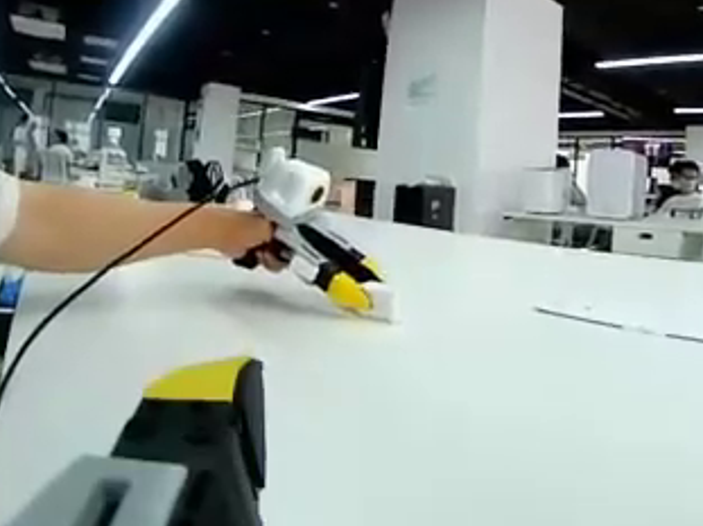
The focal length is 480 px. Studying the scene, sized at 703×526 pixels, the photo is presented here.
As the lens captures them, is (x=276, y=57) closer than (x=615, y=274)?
No

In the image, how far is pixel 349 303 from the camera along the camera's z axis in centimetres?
52.5

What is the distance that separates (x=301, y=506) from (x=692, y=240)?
235.3cm

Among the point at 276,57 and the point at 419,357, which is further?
the point at 276,57

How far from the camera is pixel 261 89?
5.468 metres

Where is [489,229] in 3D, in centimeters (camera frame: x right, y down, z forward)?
(94.6, -22.7, 318.4)

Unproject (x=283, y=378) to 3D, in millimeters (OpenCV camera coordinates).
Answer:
(-55, 89, 362)

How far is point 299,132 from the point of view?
210.50 inches

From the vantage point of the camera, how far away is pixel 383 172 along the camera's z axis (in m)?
3.776

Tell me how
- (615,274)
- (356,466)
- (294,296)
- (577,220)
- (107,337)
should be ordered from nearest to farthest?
(356,466), (107,337), (294,296), (615,274), (577,220)

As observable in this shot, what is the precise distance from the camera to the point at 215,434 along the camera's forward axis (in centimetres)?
8.8

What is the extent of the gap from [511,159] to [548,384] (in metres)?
3.175

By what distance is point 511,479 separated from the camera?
0.735 ft

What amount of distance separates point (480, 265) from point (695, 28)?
422.7 centimetres

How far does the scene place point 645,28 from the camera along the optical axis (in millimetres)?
3456

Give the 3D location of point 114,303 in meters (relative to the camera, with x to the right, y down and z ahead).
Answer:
(-0.273, 0.058, 0.495)

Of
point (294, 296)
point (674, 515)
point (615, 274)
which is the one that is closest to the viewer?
point (674, 515)

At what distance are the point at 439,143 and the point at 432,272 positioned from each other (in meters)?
2.657

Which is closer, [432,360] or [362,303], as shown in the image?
[432,360]

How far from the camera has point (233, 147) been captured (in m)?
5.687

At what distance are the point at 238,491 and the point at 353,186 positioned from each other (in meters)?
4.293

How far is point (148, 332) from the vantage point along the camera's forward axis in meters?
0.422

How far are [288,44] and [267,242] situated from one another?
16.816ft
